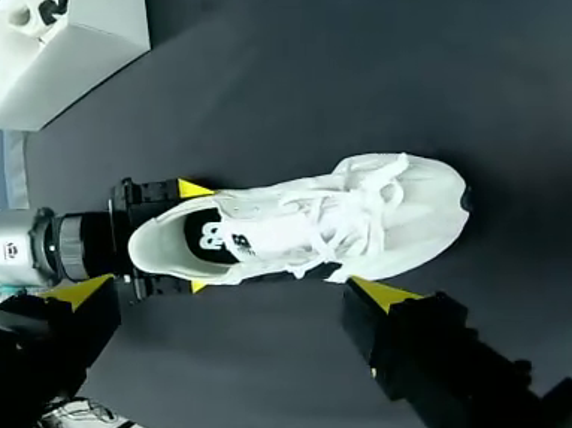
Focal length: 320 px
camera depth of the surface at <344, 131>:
28.8 cm
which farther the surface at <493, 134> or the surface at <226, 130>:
the surface at <226, 130>
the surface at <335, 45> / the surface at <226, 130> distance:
15.0 cm
